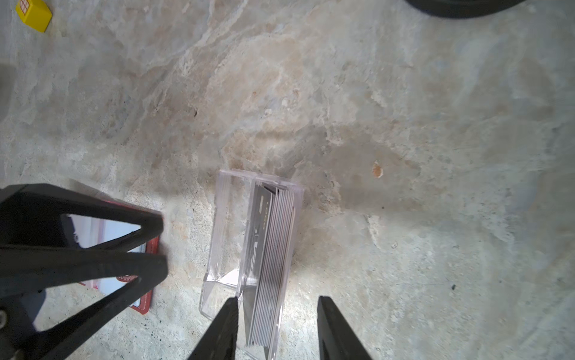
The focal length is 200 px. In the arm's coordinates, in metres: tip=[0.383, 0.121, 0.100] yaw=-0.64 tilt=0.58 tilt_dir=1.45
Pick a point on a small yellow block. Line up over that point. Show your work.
Small yellow block: at (34, 14)
Spot straight below the gripper: (305, 259)
Offset right in the picture ~ -0.343 m
Offset up in the picture ~ 0.275 m
Picture right, in the arm's axes = (cos(yaw), sin(yaw)) = (cos(-0.64), sin(-0.64)) = (0.802, -0.597)
Picture up, in the arm's axes = (-sin(yaw), cos(yaw)) = (0.597, 0.802)
Move = offset right * picture right + offset up * picture up = -0.343 * (0.802, -0.597) + 0.275 * (0.597, 0.802) = (-0.111, 0.425) m
Target = tip + move = (0.383, 0.121) + (-0.111, 0.425) = (0.272, 0.546) m
Length of the move = sqrt((-0.111)**2 + 0.425**2) = 0.439 m
Lined up before moving (within 0.02 m)? 0.439 >= 0.02, so no
